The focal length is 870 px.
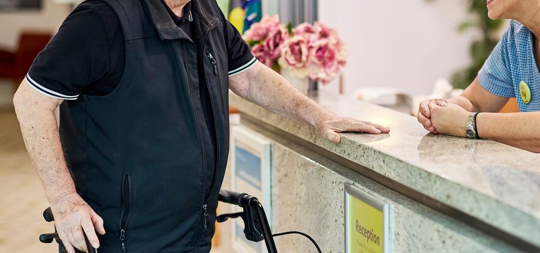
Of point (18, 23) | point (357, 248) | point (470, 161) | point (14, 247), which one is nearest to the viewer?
point (470, 161)

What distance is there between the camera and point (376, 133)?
2.30 meters

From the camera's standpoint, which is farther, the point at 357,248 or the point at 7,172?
the point at 7,172

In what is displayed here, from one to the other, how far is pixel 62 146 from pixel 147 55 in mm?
329

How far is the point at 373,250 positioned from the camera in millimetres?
2094

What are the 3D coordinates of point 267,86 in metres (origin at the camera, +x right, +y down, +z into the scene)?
(-0.01, -0.12, 2.56)

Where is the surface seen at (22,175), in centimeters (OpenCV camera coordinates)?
(-228, 45, 817)

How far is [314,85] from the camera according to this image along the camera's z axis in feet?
11.7

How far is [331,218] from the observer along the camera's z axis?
243cm

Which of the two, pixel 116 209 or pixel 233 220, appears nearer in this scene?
pixel 116 209

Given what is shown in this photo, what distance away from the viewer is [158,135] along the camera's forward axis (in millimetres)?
2123

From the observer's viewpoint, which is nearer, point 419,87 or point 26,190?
point 26,190

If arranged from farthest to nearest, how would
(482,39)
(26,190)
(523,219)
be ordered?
(482,39) > (26,190) > (523,219)

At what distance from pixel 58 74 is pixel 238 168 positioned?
5.11 feet

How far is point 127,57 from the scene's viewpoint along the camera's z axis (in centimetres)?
210

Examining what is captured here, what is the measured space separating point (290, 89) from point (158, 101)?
1.76ft

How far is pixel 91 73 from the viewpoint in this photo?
2039 mm

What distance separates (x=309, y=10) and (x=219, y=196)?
1.65 metres

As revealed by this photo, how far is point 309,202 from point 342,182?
1.01 feet

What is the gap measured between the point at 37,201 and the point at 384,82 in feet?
14.2

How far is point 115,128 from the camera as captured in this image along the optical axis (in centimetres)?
211

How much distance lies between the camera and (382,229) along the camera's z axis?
6.62 feet

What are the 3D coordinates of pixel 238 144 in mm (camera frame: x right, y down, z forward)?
(-121, 70, 3438)
